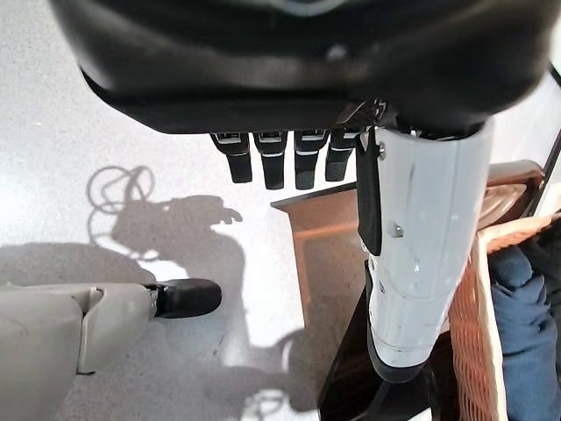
Hey, which is nearer the camera, the surface at (100, 408) or the navy garment?
navy garment

